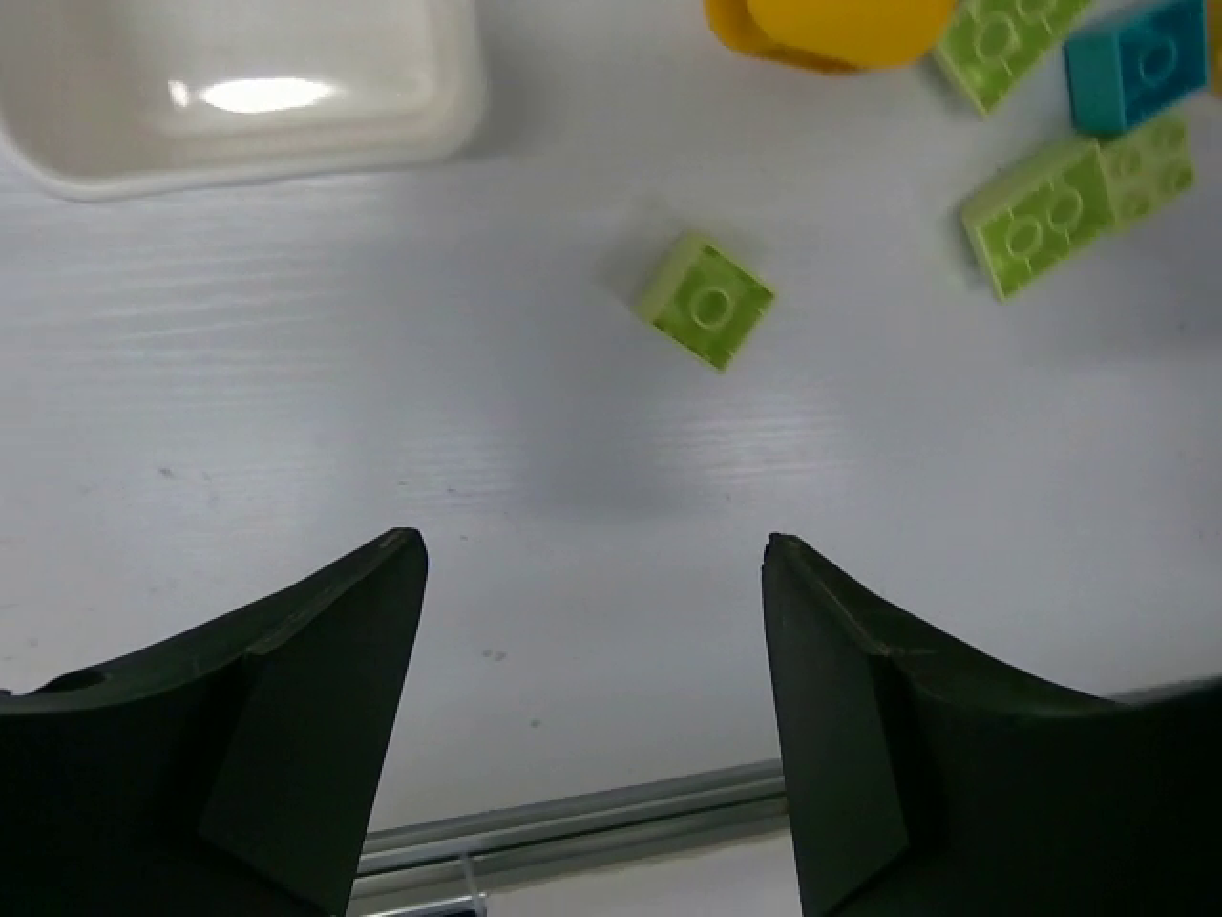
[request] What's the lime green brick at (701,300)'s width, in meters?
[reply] 0.034 m.
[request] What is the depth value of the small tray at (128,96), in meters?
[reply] 0.192 m.
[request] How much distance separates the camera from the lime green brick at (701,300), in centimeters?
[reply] 23.4 cm.
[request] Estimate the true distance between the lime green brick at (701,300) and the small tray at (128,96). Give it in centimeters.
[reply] 16.5 cm.
